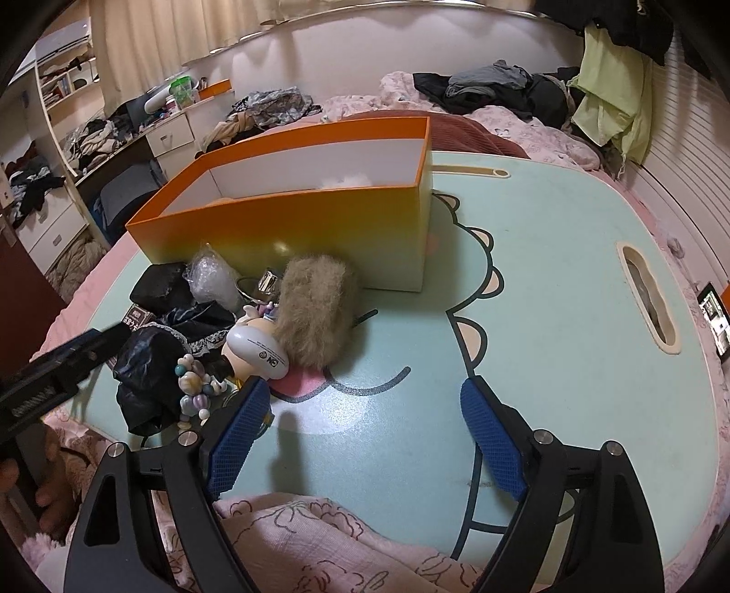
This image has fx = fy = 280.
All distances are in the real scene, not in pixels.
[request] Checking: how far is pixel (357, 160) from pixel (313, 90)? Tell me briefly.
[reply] About 1358 mm apart.
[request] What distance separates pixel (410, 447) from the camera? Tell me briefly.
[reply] The depth is 109 mm.
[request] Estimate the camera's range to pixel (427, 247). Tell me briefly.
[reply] Approximately 183 mm.
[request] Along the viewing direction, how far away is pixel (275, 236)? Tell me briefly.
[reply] Maybe 144 mm.
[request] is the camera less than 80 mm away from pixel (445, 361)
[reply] No.
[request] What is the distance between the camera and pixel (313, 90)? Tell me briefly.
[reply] Maybe 1118 mm.
